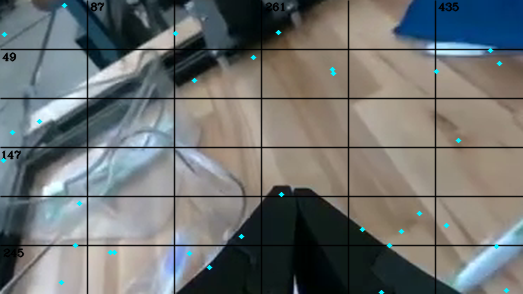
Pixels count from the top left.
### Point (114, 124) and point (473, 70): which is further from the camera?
point (114, 124)

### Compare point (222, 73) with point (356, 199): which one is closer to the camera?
point (356, 199)

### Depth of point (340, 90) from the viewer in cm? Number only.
45.4

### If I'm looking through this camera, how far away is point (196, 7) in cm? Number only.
66.1

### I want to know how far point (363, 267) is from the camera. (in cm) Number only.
6.8

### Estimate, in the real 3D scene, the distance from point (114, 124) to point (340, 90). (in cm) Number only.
32.1

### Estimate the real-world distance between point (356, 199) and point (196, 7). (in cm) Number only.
42.2

